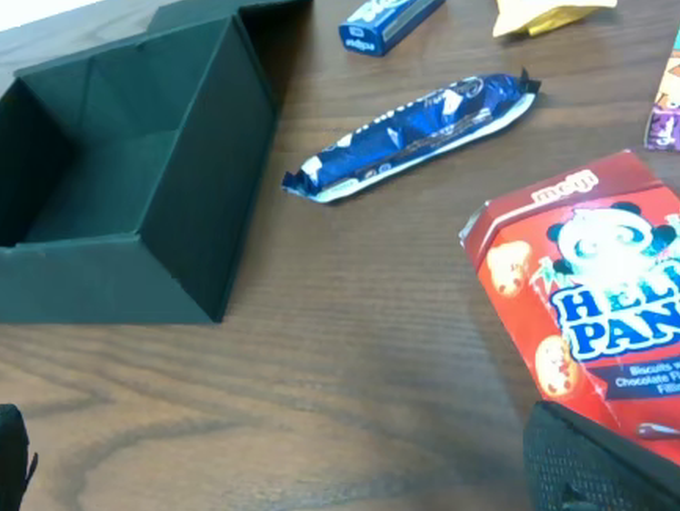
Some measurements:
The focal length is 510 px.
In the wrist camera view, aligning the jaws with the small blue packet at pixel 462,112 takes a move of 10.5cm to the right and 2.8cm up.
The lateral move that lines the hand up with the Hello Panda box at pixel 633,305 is 11.9cm to the right.
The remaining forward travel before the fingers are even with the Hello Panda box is 7.3cm.
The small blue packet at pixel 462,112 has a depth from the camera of 27.6cm.
